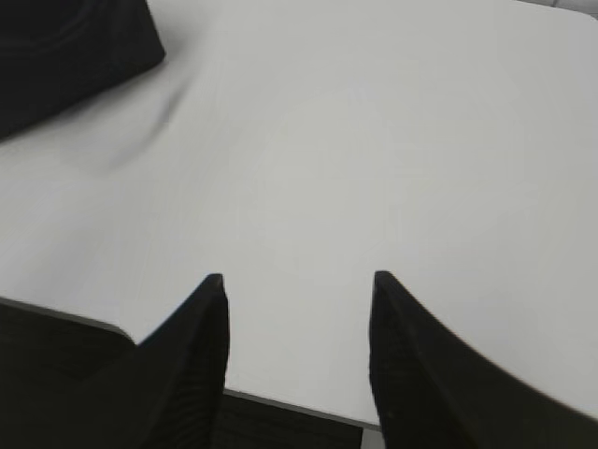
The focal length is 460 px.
| the lunch bag seen at 66,55 distance to camera | 40.5 centimetres |
| the spot at pixel 468,328 distance to camera | 34.4 centimetres |
| the spot at pixel 88,276 depth | 35.3 centimetres |
| measured depth of the spot at pixel 536,282 | 36.9 centimetres |
| the lunch bag seen at 66,55 to the spot at pixel 468,328 dist | 40.3 centimetres |
| farther object (the spot at pixel 230,74 | the spot at pixel 544,25) | the spot at pixel 544,25 |
| dist the spot at pixel 536,282 to the spot at pixel 230,74 | 35.8 centimetres |
